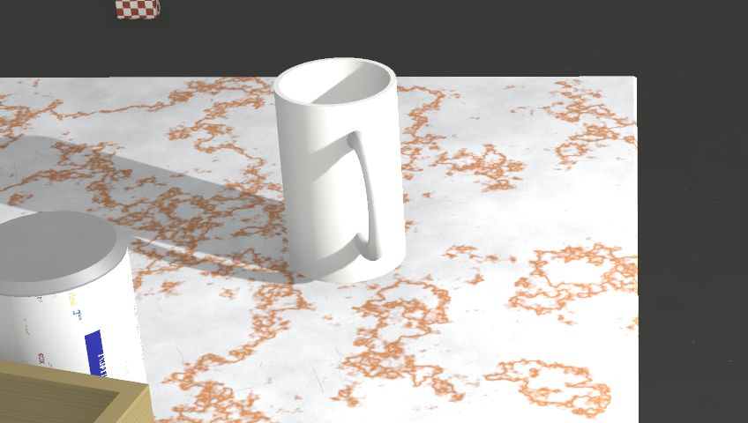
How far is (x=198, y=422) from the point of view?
33.14 inches

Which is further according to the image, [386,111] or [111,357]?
[386,111]

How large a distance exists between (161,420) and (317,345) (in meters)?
0.097

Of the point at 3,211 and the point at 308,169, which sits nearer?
the point at 308,169

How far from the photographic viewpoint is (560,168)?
3.483 ft

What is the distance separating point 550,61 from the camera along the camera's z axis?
279.5cm

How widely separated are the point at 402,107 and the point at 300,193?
0.235 m

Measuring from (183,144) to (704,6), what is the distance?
6.523 feet

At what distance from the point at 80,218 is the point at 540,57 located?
206.7 cm

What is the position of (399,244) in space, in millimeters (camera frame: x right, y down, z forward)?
(14, 18, 963)

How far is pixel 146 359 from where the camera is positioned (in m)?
0.895

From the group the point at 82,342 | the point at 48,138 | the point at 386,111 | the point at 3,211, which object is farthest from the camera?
the point at 48,138

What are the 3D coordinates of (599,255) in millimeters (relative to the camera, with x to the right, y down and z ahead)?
(125, 24, 964)

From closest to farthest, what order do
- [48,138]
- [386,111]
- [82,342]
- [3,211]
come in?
[82,342] → [386,111] → [3,211] → [48,138]

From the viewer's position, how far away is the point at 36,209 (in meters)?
1.055

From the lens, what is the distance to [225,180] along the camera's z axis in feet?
3.526

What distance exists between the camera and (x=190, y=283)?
0.963m

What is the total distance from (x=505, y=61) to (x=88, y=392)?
2118 mm

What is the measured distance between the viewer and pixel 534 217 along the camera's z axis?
100.8 centimetres

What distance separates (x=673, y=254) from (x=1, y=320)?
155.8cm

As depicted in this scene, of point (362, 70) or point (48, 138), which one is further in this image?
point (48, 138)

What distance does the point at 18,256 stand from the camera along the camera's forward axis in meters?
0.771

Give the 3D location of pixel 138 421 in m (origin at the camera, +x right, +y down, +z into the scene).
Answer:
(-0.099, 0.088, 0.732)
